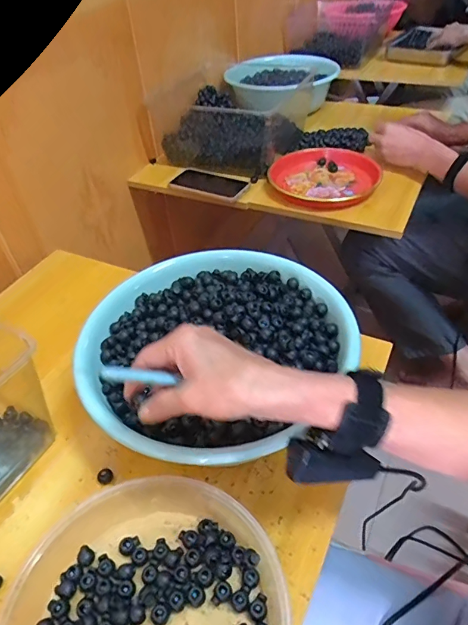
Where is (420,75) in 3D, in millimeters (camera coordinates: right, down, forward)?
(587, -746, 1390)

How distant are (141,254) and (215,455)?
30.63 inches

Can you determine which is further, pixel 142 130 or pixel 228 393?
pixel 142 130

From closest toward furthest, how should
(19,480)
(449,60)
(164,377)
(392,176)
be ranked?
(164,377) → (19,480) → (392,176) → (449,60)

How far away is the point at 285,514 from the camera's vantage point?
1.425ft

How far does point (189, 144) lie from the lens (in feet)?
3.309

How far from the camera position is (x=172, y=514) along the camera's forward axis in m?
0.439

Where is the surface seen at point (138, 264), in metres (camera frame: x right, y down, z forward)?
(-0.234, -0.117, 1.080)

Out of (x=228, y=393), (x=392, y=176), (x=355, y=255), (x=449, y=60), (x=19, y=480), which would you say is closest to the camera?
(x=228, y=393)

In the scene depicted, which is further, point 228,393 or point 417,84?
point 417,84

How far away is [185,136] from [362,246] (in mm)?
474

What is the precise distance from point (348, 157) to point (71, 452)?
770 millimetres

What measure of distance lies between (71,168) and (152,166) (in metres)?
0.206

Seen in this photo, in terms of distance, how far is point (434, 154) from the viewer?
87.3cm

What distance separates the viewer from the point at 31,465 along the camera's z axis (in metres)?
0.493

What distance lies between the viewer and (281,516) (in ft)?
1.423

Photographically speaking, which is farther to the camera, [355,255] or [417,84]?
[417,84]

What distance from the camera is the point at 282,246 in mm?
1134

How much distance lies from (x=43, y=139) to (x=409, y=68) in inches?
46.01

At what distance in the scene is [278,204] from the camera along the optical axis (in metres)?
0.862

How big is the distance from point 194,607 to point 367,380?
0.248 meters

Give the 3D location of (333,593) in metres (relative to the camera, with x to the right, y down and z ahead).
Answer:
(0.093, 0.264, 0.415)

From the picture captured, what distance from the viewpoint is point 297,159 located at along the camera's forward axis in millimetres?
957
